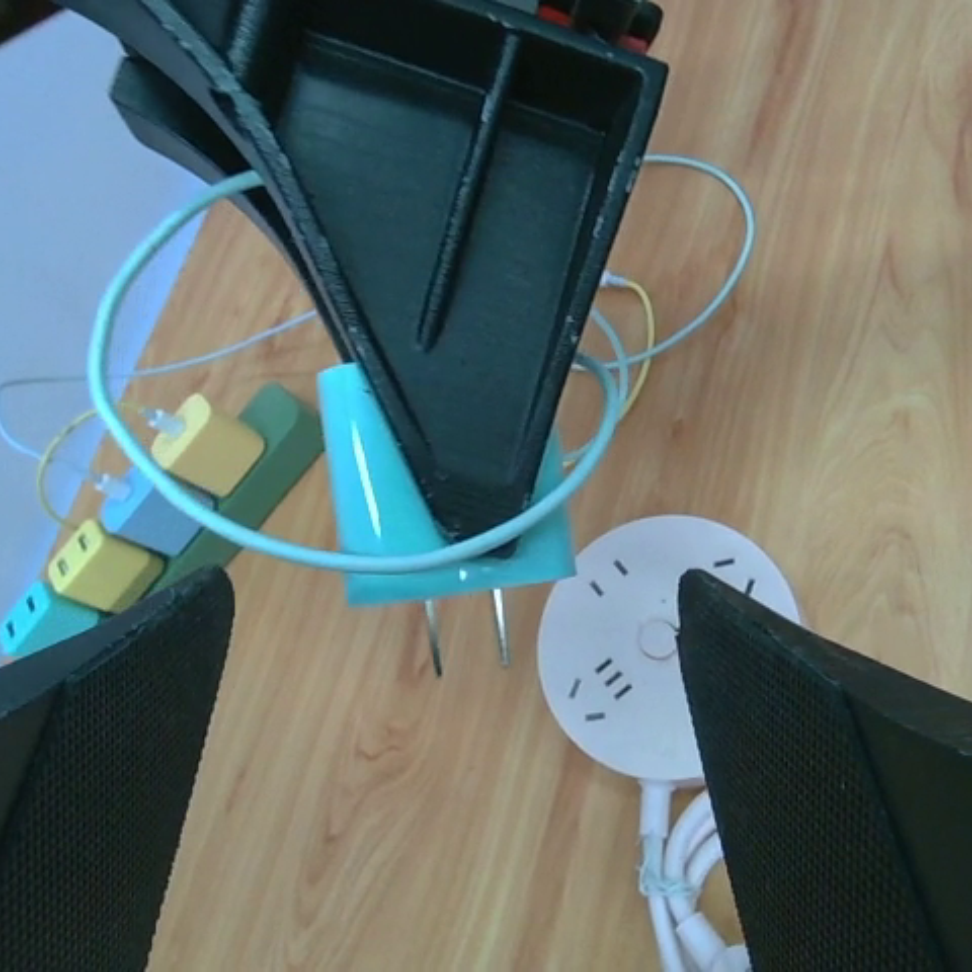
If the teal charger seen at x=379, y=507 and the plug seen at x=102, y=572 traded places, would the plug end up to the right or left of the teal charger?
right
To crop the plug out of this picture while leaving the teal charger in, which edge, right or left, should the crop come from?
left
